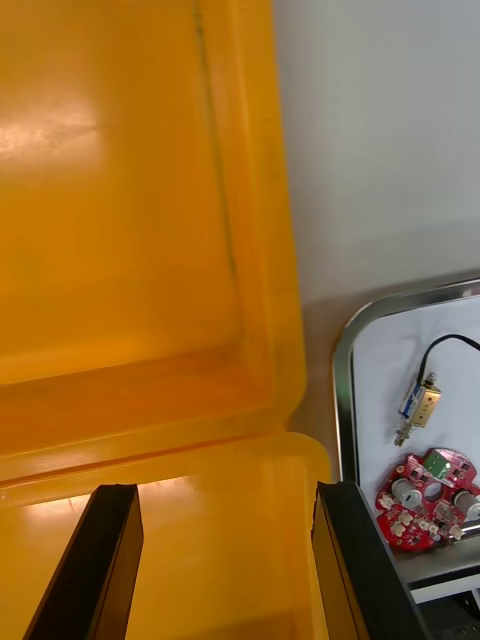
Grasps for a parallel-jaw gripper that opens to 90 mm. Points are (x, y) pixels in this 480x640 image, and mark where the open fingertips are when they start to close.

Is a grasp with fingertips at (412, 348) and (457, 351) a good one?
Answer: No

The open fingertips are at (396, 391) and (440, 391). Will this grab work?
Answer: Yes

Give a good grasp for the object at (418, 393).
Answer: [[375, 414], [439, 414]]

